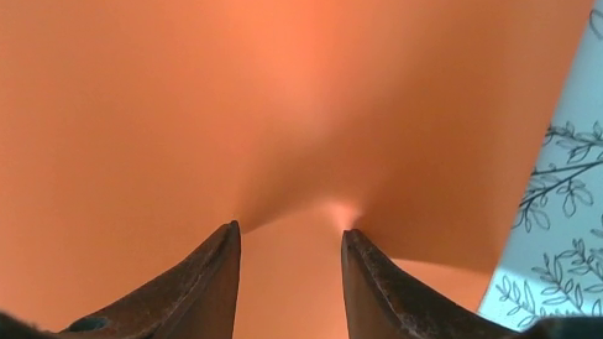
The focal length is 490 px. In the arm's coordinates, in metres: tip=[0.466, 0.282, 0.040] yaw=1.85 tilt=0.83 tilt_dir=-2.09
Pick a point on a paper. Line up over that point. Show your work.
Paper: pixel (598, 239)
Spot straight below the gripper: (289, 237)
Offset right in the picture ≈ 0.077 m
Offset up in the picture ≈ 0.012 m
Picture right, in the arm's axes = (cos(yaw), sin(yaw)) = (cos(1.85), sin(1.85)) = (-0.276, 0.961)
Picture up, in the arm's axes = (-sin(yaw), cos(yaw)) = (-0.961, -0.276)
Move = offset right × picture right + offset up × picture up = 0.077 × (-0.276, 0.961) + 0.012 × (-0.961, -0.276) = (-0.033, 0.071) m
New position = tip + move = (0.466, 0.282) + (-0.033, 0.071) = (0.433, 0.353) m
Length of the move = √((-0.033)² + 0.071²) = 0.078 m
Lined up already (within 0.02 m)? 0.078 ≥ 0.02, so no
